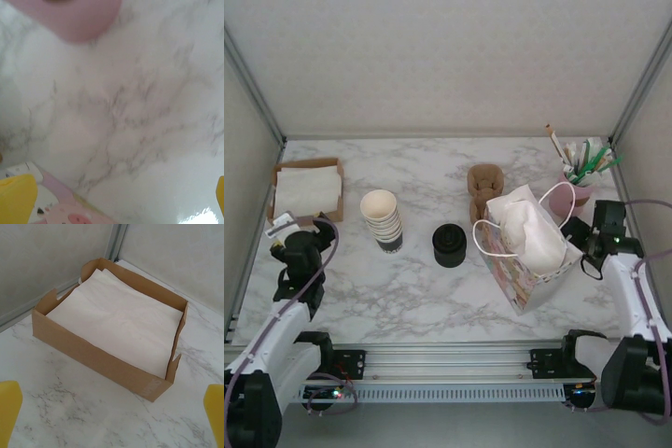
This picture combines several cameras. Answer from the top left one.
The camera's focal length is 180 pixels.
Query: Is the distance from the camera to the surface at column 42, row 185 greater than the distance to the pink cup at column 69, row 18? Yes or no?
Result: yes
Query: Estimate how far the pink cup at column 69, row 18 lies from the surface at column 27, row 161 in the physical scene.
Result: 18.8 cm
Query: Depth estimate for the surface at column 173, row 193, please.
Result: 18.4 cm
Query: Next: the surface at column 27, row 161 or the surface at column 129, row 85, which is closer to the camera?
Result: the surface at column 129, row 85
Query: Find the distance between the surface at column 28, row 169 and the camera.
Result: 23.2 cm
Query: depth of the surface at column 104, row 108
Result: 21.6 cm
